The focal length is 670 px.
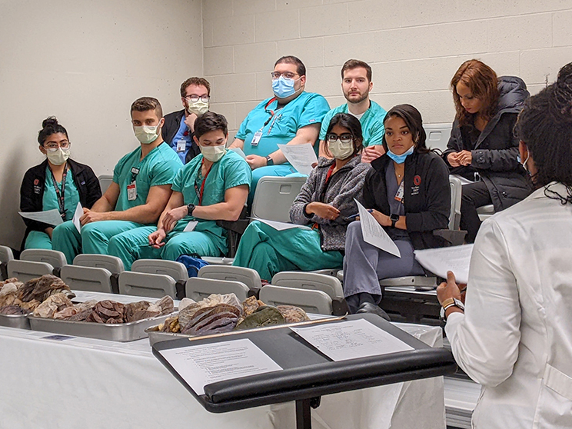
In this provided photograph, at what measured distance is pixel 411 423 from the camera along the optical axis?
1545 mm

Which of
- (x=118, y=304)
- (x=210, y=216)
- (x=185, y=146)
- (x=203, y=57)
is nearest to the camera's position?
(x=118, y=304)

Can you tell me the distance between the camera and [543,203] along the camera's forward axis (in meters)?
1.26

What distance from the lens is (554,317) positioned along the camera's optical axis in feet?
4.02

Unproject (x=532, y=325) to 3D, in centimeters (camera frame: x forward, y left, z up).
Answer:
(125, -45, -20)

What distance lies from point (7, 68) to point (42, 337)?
3.63 metres

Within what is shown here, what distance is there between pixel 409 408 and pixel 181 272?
1.87m

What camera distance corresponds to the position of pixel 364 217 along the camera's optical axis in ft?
9.76

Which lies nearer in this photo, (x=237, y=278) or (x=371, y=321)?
(x=371, y=321)

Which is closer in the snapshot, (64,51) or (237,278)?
(237,278)

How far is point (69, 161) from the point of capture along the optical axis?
15.7 feet

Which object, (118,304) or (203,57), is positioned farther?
(203,57)

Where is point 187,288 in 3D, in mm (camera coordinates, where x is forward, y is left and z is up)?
(2941, 430, -325)

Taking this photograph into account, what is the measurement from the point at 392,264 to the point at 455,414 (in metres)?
1.01

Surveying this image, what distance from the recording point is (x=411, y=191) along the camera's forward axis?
322 centimetres

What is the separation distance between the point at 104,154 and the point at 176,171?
4.28ft

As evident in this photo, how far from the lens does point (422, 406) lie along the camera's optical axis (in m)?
1.59

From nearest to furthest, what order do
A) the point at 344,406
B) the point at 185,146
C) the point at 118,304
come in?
the point at 344,406 < the point at 118,304 < the point at 185,146

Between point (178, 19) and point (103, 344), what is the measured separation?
4.99 meters

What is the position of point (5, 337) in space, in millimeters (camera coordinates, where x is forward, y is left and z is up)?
(1608, 676, -296)

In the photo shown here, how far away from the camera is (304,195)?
3.66 meters

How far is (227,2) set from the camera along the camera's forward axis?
241 inches

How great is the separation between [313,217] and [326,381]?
2440 millimetres
